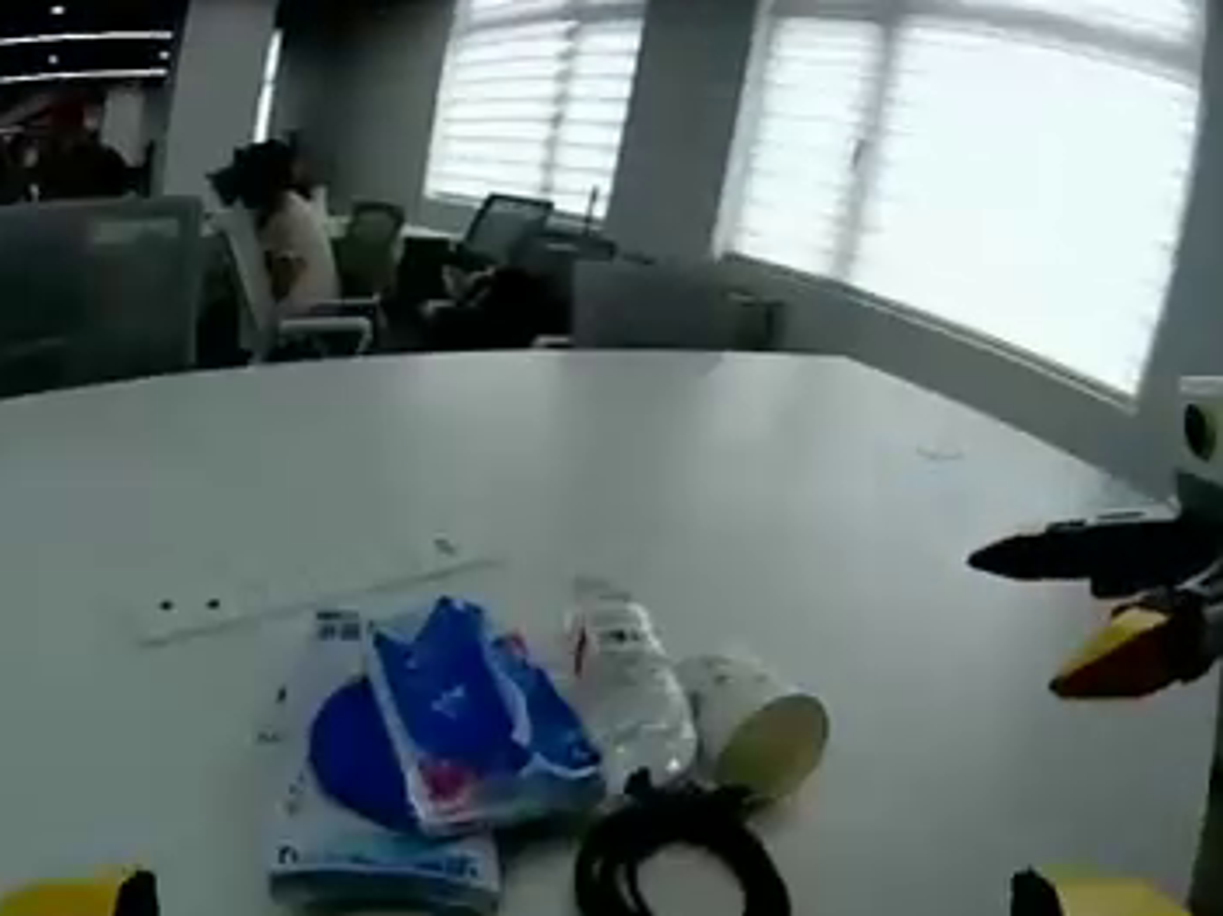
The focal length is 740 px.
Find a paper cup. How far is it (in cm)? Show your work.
Pixel: (764, 733)
Endpoints: (713, 782), (770, 670)
Size in pixels = √((770 − 713)² + (782 − 670)²) = 126 px
Real size ≈ 6.9 cm
Distance from the camera = focal length × real size ÷ size in pixels = 740 × 6.9 ÷ 126 = 40.5 cm
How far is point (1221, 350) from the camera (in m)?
1.57
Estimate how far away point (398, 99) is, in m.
4.41
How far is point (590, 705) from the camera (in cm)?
41.8
